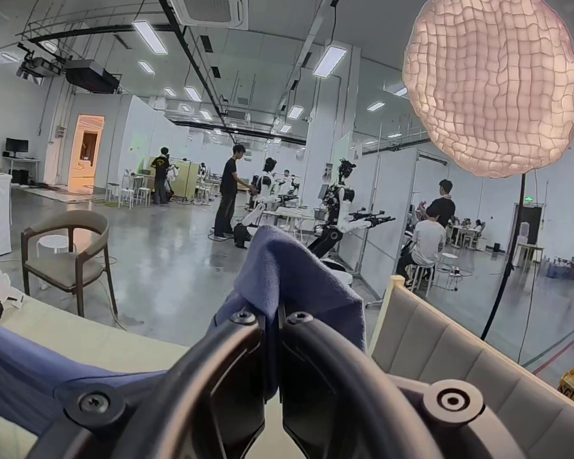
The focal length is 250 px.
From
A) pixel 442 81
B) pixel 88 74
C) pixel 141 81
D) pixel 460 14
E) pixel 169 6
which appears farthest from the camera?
pixel 141 81

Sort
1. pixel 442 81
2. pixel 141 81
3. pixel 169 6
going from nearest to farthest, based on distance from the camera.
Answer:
pixel 442 81
pixel 169 6
pixel 141 81

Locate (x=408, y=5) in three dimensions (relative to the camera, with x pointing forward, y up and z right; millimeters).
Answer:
(3000, 4129, 2409)

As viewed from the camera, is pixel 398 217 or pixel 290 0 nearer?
pixel 398 217

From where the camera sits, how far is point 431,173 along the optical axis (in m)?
7.568

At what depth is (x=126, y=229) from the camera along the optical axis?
376.6 cm

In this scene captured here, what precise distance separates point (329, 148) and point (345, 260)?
3.054 metres

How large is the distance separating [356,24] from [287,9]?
5.267ft

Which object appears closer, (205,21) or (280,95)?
(205,21)

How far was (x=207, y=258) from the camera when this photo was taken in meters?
3.403

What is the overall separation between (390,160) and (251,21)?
4885 mm

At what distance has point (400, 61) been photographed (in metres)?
5.185

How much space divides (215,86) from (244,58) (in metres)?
1.647

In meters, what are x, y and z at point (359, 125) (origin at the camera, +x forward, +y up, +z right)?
(7.339, 3.313, 2.392)

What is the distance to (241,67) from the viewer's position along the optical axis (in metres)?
6.366

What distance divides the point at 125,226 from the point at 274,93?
6.199 m

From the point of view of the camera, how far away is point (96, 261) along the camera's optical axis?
4.639ft

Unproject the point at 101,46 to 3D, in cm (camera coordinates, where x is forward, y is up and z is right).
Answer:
(421.4, 483.1, -514.8)

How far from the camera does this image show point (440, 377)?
61.0 cm

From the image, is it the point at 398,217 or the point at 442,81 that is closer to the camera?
the point at 442,81

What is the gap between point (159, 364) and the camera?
75.6 cm

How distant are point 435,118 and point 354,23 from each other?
5136mm

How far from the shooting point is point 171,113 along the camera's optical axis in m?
6.717
